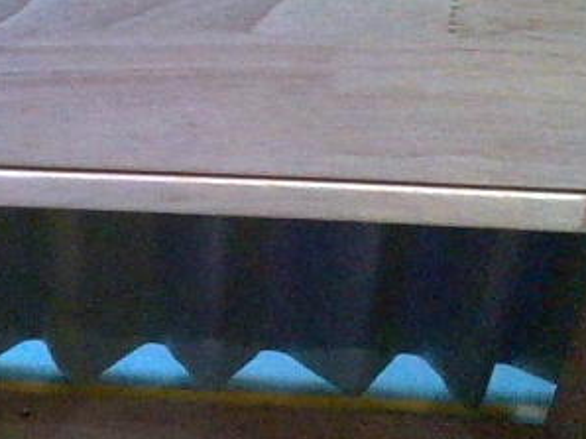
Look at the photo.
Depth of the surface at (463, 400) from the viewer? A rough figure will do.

34 in

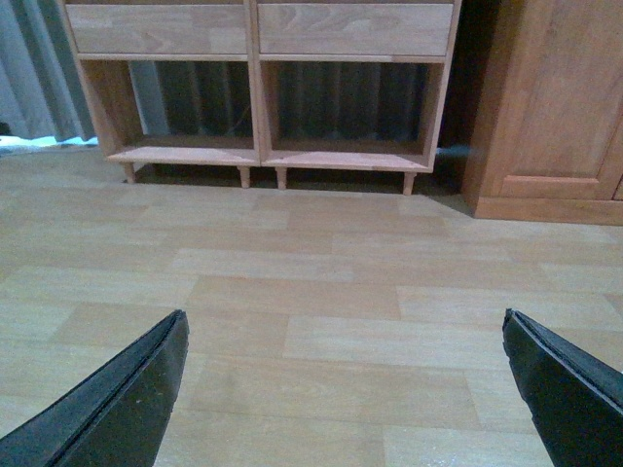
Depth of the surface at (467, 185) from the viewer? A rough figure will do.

50 in

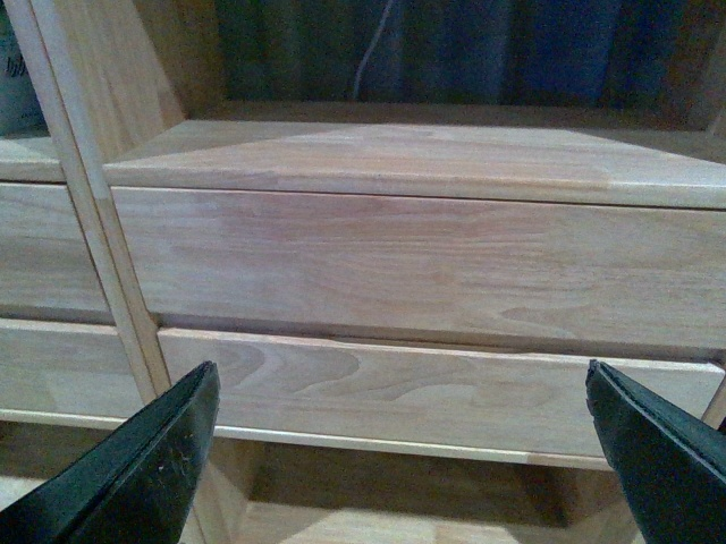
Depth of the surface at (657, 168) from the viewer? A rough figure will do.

14 in

